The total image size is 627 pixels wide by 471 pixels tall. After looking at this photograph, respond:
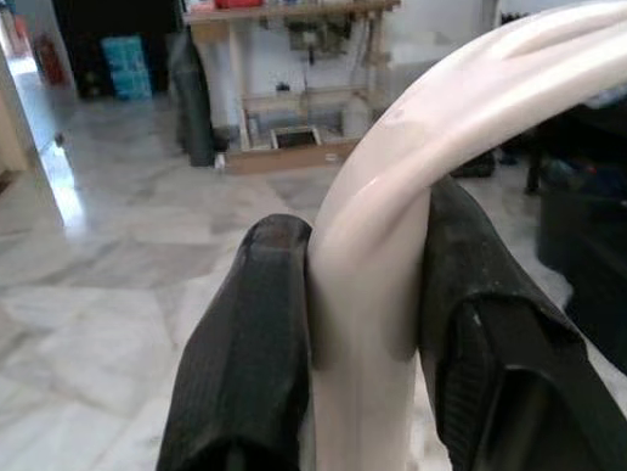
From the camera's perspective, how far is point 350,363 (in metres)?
0.083

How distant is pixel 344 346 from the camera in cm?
8.1

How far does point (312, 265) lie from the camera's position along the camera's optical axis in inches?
3.05

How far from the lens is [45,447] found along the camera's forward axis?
101.0cm

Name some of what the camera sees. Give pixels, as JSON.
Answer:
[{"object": "curved white dustpan handle", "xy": [405, 174]}]

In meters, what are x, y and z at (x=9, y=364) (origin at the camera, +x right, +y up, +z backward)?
(-0.772, -0.327, -1.235)

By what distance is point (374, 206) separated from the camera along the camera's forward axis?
2.61 inches

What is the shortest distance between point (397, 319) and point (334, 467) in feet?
0.135

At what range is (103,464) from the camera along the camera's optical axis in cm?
97.1

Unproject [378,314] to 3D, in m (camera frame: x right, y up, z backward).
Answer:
(0.010, -0.012, -0.075)

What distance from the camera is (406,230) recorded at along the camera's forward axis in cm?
7.1

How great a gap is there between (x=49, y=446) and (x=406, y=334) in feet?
3.832

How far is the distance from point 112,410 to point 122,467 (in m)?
0.157

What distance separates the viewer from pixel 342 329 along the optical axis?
7.9cm
